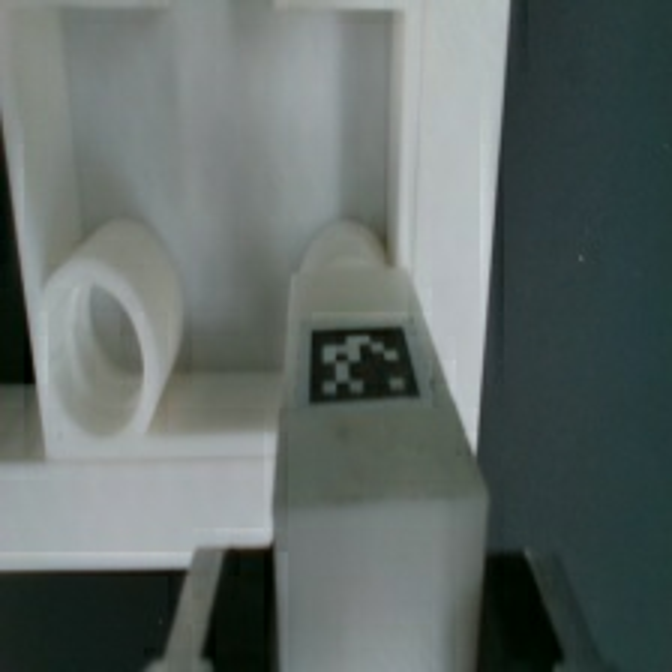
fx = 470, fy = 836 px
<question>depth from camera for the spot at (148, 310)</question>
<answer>130 millimeters.</answer>
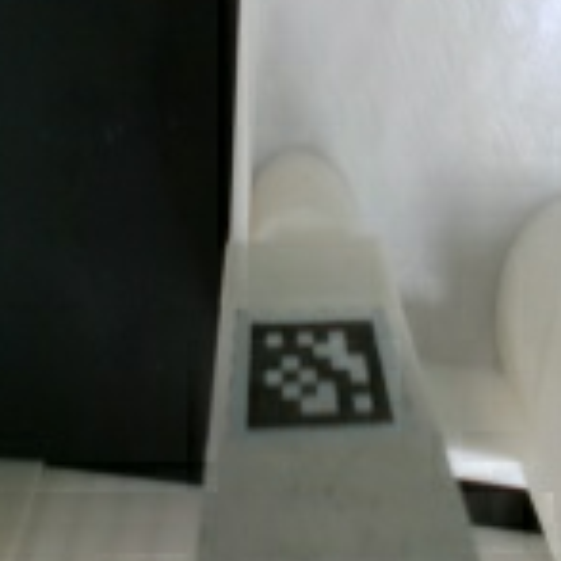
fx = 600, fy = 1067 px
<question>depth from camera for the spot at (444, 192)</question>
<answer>150 millimeters.</answer>
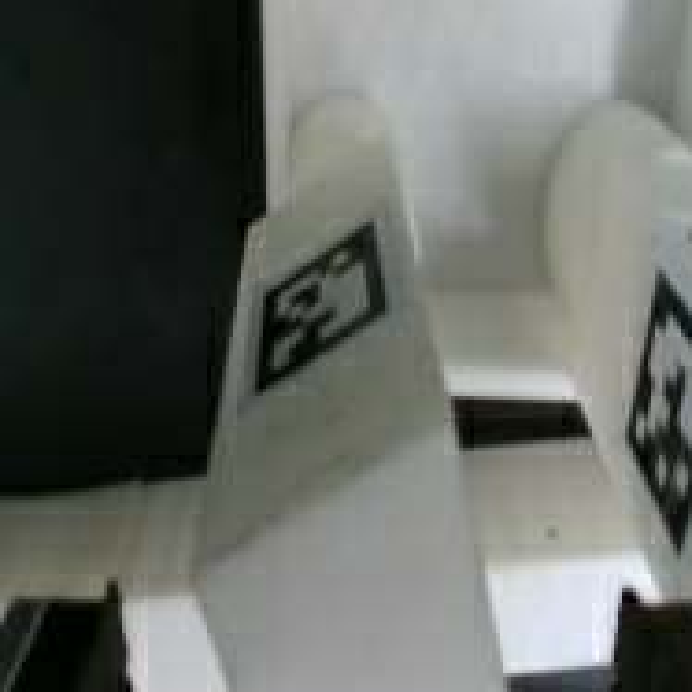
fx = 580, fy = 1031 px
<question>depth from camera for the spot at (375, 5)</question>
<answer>137 millimeters.</answer>
